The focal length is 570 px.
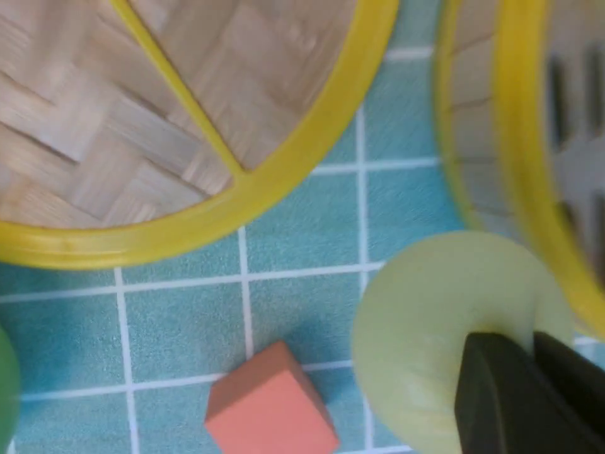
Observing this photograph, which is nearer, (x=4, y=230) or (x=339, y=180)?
(x=4, y=230)

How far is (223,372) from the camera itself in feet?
0.737

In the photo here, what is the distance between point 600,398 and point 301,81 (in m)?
0.131

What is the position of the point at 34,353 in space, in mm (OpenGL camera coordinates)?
(-102, -48, -214)

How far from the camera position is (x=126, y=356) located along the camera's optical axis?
0.219 metres

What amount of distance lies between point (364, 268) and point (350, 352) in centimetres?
3.6

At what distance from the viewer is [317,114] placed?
192mm

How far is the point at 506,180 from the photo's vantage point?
0.171 meters

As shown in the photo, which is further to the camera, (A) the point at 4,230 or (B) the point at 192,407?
(B) the point at 192,407

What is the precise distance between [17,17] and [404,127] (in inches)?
5.22

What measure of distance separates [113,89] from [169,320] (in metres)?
0.090

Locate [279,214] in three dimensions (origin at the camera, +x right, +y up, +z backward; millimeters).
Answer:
(-9, 5, -216)

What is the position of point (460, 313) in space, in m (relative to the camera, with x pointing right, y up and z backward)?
(0.031, -0.017, -0.111)

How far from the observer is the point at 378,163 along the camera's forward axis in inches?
8.55

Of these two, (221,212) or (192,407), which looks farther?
(192,407)

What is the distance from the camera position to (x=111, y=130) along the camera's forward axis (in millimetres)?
178

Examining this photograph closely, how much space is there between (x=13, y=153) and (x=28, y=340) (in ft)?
0.250

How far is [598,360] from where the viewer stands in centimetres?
24.4

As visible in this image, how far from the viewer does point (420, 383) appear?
11.1 centimetres

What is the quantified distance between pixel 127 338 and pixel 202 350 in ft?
0.096

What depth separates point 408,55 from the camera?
21.0cm
